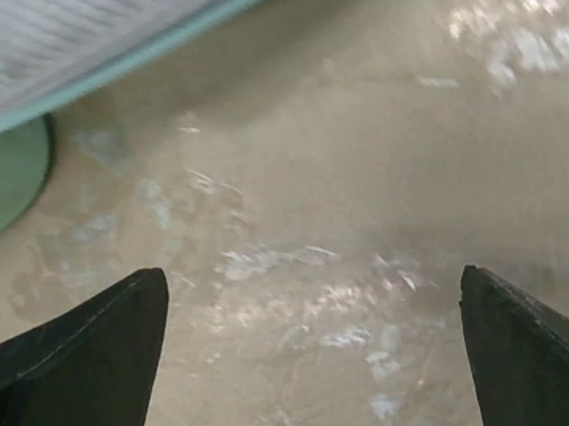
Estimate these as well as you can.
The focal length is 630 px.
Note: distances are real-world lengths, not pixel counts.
The segment joining the spot at pixel 294,141 and the spot at pixel 132,190 has a length of 7.0 cm.
Of the spot at pixel 325,41 and the spot at pixel 254,327, the lower depth value goes to the spot at pixel 325,41.
The range from the camera to the spot at pixel 132,190 is 24.1 cm.
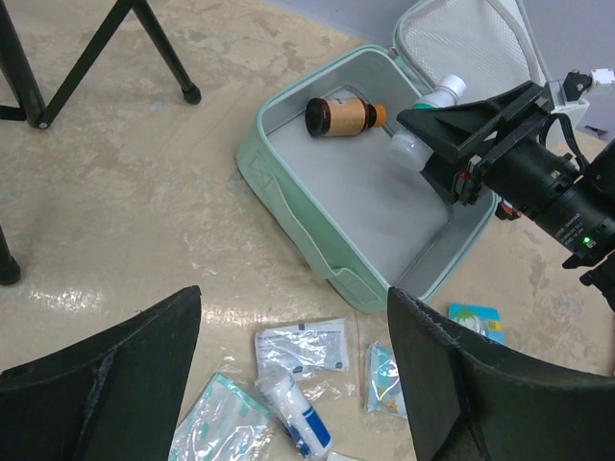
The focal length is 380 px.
The segment joining the spot at pixel 71,118 and the spot at pixel 594,213 has a length of 47.0 cm.
Of the spot at pixel 71,118 and the spot at pixel 230,103, the lower depth value goes to the spot at pixel 71,118.
The range from the camera to the spot at pixel 184,279 is 35.9 cm.
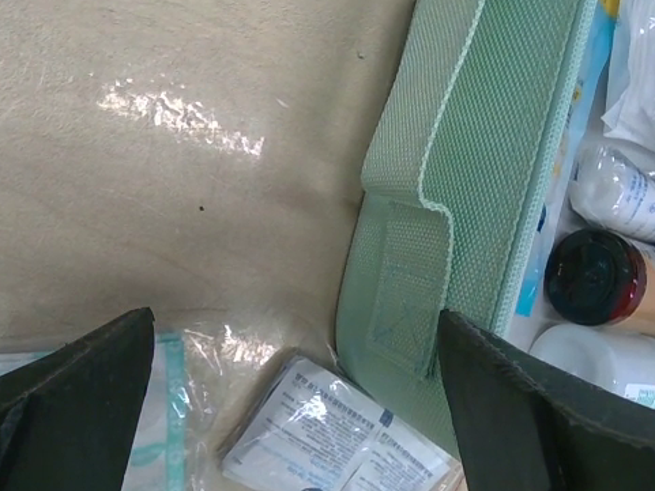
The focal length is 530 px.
The segment joining the spot at pixel 155,245 and the spot at pixel 428,464 has a length of 15.4 cm.
Of the spot at pixel 428,464 and the spot at pixel 155,245, the lower depth value goes to the spot at pixel 155,245.
The range from the camera to the spot at pixel 61,410 is 9.4 cm.
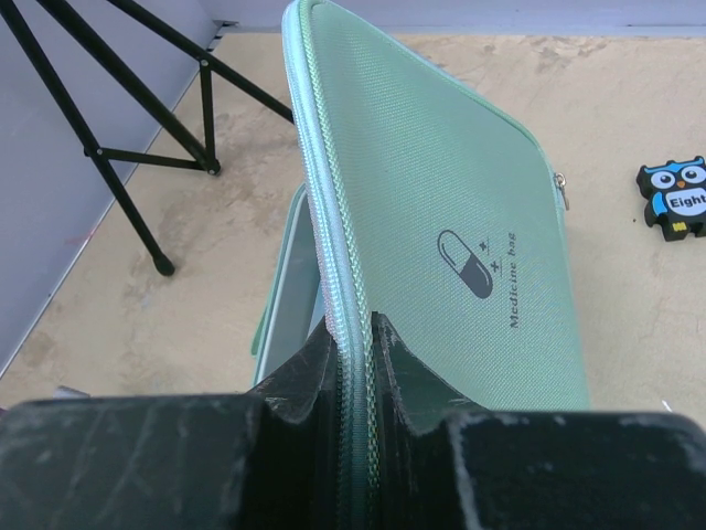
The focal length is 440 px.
The segment joining the spot at pixel 523,146 and the spot at pixel 656,80 has a length of 26.1 cm.
Of the spot at pixel 33,197 and the spot at pixel 537,84, the lower depth value goes to the spot at pixel 537,84.
The range from the camera to the spot at pixel 523,146 is 28.3 cm.
